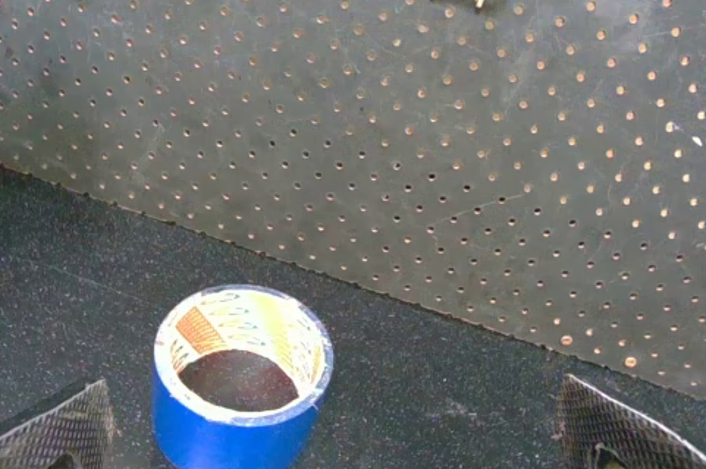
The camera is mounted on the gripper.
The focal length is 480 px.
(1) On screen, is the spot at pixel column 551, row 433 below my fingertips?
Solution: Yes.
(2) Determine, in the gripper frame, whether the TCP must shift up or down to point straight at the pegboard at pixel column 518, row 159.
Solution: It's down in the gripper's frame.
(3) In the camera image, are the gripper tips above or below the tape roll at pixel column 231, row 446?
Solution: In the camera image, the gripper tips are above the tape roll at pixel column 231, row 446.
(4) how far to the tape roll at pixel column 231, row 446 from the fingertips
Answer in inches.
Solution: 5.4 inches.
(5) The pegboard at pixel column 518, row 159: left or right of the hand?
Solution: Should be right.
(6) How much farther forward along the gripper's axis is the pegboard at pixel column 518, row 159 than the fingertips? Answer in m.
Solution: 0.236 meters more.
